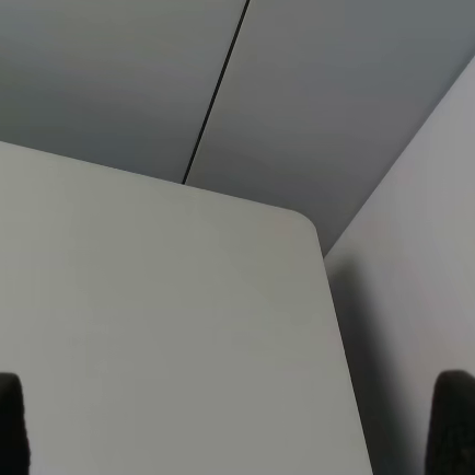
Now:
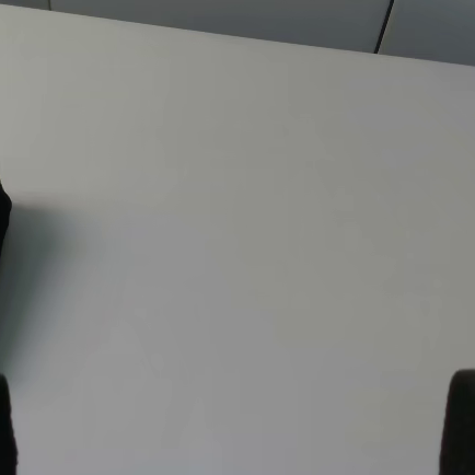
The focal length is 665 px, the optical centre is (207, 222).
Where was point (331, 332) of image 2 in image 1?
[118, 422]
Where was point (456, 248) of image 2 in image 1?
[227, 353]
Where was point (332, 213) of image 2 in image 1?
[130, 320]
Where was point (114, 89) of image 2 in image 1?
out of view
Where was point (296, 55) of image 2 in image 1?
[113, 180]
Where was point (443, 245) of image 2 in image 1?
[217, 350]
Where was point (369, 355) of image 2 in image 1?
[148, 441]
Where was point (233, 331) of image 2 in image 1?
[34, 421]
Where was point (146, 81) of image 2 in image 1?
out of view
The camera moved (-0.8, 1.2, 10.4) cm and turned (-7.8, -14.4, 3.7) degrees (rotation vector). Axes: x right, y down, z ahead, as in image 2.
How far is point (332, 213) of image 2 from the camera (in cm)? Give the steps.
Match in image 1: (130, 320)
Lens distortion: small
Without the rotation = (130, 320) rotated by (7.8, 14.4, -3.7) degrees = (302, 228)
Parallax in x = 302 − 332 = -30 px
Pixels from centre = 302 − 207 = 95 px
Depth = (focal length × move right − pixels from centre × move ahead) ÷ parallax = (665 × (-0.8) − 95 × 10.4) ÷ (-30) = (-532 − 988) ÷ (-30) = -1520 ÷ (-30) = 50.7 cm
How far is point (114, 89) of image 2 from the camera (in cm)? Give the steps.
Match in image 1: out of view, so can't triangulate
Depth by eye ≈ 57.8 cm
